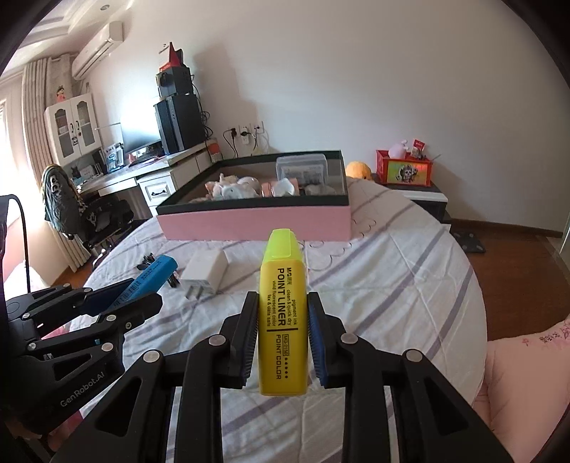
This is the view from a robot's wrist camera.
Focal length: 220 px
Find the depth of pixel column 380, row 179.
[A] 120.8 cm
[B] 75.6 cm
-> A
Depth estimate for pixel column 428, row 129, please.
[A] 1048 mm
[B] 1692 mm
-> A
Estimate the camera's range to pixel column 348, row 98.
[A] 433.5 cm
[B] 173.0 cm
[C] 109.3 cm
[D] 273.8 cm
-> C
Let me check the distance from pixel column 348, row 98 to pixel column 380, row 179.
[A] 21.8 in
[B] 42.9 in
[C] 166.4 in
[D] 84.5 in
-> A
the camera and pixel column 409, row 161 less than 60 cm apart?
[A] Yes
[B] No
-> B
